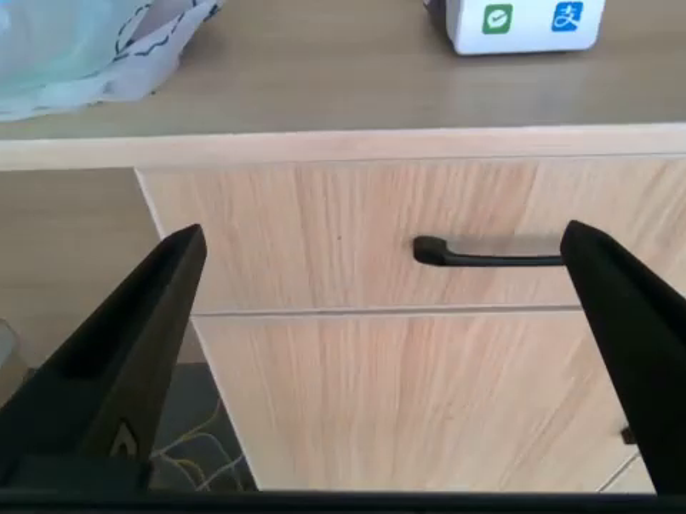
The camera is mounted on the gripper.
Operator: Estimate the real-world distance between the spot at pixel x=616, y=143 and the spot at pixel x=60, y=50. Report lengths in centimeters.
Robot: 29.2 centimeters
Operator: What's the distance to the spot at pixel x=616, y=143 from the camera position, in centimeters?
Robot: 24.7 centimeters
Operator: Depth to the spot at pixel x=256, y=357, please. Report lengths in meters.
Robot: 0.392 meters
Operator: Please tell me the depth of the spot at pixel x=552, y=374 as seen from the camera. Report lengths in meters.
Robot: 0.427 meters
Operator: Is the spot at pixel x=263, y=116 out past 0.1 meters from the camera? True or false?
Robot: True
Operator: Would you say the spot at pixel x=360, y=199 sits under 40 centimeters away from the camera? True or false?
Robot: True
